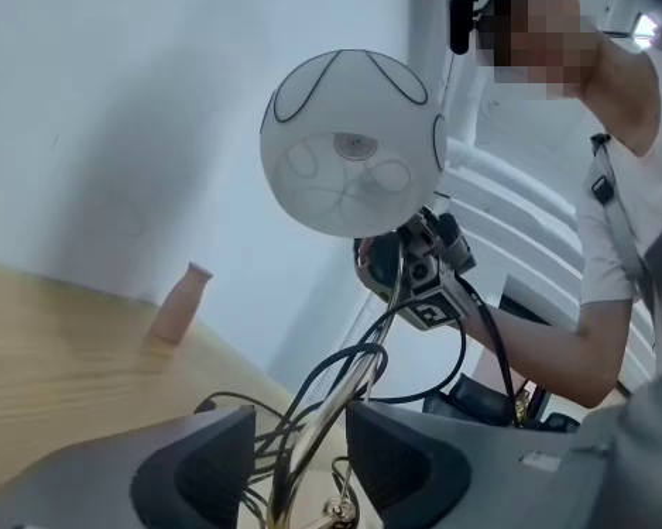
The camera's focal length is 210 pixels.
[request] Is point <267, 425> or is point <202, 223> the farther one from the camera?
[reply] Point <202, 223>
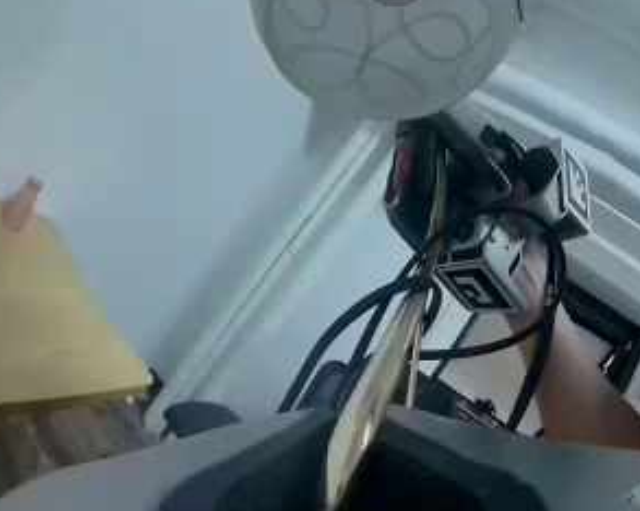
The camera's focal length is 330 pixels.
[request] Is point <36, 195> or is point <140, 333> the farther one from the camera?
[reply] Point <140, 333>
